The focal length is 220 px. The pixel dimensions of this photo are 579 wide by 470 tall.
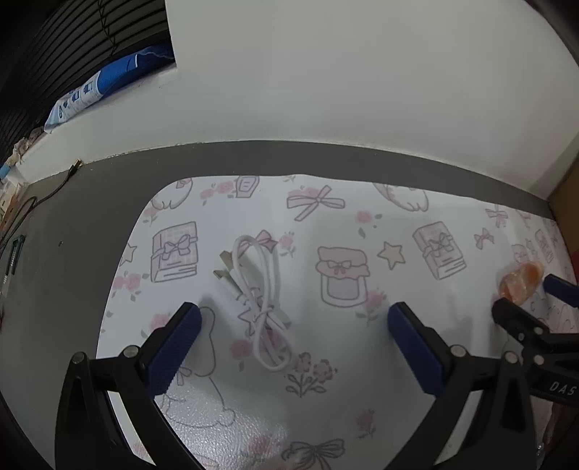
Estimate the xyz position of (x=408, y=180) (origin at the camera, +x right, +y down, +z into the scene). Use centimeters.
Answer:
(9.6, -5.0, 16.7)

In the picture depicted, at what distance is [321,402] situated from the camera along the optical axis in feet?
0.284

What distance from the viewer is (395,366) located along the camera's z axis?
9.5cm

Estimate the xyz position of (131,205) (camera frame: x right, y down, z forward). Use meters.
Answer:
(-0.144, -0.030, 0.155)

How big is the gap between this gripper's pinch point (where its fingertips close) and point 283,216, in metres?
0.052

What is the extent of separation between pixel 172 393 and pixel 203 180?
0.155 m

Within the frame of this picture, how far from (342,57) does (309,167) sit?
0.095 m

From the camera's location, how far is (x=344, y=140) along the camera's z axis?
0.189 meters

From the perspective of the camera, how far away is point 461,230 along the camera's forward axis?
5.53 inches

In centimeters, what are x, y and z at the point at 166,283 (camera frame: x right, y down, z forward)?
(-8.0, 2.8, 11.9)

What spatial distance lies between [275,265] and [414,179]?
139mm

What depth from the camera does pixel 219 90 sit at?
0.488 feet

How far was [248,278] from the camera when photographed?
0.122m

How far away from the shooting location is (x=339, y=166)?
172mm

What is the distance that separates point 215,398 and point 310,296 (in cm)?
7.6

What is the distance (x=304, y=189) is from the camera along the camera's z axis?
158mm

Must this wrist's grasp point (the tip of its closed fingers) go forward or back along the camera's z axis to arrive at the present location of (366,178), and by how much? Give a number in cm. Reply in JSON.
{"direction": "forward", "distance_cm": 3.5}

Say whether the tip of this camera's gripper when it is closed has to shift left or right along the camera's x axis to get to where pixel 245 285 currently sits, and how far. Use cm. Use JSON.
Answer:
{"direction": "left", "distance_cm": 2.6}

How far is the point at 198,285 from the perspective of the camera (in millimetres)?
120

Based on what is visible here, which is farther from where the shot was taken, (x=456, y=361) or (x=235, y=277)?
(x=235, y=277)

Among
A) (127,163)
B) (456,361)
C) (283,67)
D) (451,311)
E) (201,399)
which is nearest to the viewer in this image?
(456,361)

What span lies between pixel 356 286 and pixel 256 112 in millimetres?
161

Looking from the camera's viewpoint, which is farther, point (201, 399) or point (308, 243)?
point (308, 243)

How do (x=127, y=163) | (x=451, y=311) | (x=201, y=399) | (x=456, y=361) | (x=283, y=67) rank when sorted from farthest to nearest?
(x=127, y=163), (x=283, y=67), (x=451, y=311), (x=201, y=399), (x=456, y=361)

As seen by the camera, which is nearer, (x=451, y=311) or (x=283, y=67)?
(x=451, y=311)

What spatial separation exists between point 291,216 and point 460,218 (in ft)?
0.460

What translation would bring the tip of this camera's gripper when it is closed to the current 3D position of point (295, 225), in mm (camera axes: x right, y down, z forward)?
(0, -43, 10)
